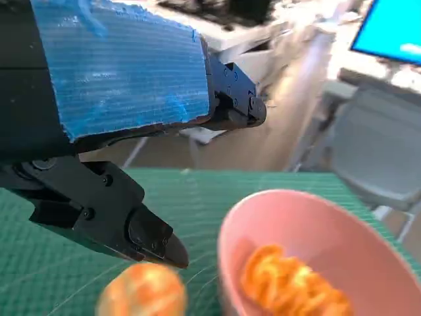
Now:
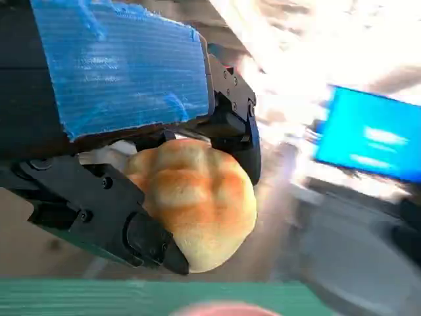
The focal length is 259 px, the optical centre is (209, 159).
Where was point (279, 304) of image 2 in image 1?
[310, 189]
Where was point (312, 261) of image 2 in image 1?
[333, 152]
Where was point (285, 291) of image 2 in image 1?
[314, 179]
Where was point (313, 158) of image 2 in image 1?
[350, 48]
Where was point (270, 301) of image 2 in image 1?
[301, 187]
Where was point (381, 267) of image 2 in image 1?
[400, 159]
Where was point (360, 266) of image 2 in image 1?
[380, 157]
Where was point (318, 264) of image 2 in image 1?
[338, 156]
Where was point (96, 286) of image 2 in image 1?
[150, 173]
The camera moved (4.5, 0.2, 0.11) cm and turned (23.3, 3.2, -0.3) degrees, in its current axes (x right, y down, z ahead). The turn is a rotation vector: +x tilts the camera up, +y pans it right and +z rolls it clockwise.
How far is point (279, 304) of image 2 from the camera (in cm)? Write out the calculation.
In image 1: (310, 189)
Lens distortion: small
Without the rotation = (310, 189) rotated by (-23.3, -3.2, 0.3) degrees = (306, 307)
Parallax in x = 306 - 279 = 27 px
Pixels from centre = 306 - 209 = 97 px
Depth = (focal length * move right - pixels from centre * move ahead) / parallax = (259 * 4.5 - 97 * 0.11) / 27 = (1165.5 - 10.67) / 27 = 1154.83 / 27 = 42.8 cm
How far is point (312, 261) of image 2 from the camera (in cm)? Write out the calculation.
In image 1: (333, 152)
Lens distortion: small
Without the rotation = (333, 152) rotated by (-23.3, -3.2, 0.3) degrees = (324, 262)
Parallax in x = 324 - 312 = 12 px
Pixels from centre = 324 - 209 = 115 px
Depth = (focal length * move right - pixels from centre * move ahead) / parallax = (259 * 4.5 - 115 * 0.11) / 12 = (1165.5 - 12.65) / 12 = 1152.85 / 12 = 96.1 cm
